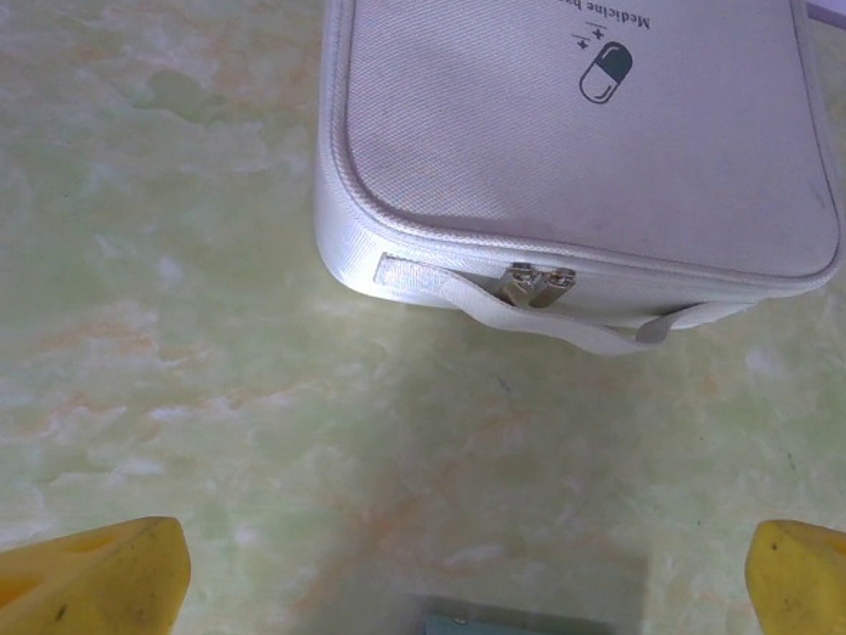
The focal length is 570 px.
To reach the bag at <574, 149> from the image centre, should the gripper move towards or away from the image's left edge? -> away from
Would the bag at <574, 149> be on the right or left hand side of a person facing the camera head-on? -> left
